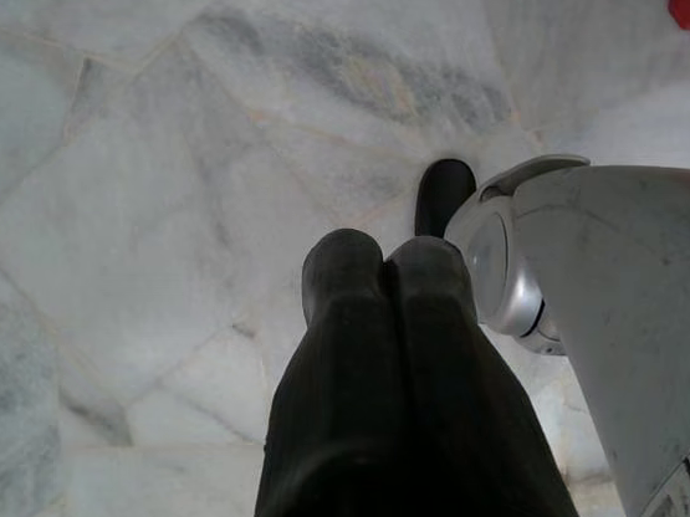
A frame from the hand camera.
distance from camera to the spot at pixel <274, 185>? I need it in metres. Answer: 0.628 metres
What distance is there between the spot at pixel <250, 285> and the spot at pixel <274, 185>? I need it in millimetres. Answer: 132 millimetres
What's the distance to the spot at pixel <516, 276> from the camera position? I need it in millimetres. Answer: 273 millimetres
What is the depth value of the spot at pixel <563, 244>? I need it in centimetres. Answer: 20.5 centimetres
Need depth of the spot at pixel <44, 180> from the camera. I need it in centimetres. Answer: 64.6 centimetres
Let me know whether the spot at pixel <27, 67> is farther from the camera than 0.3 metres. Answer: yes
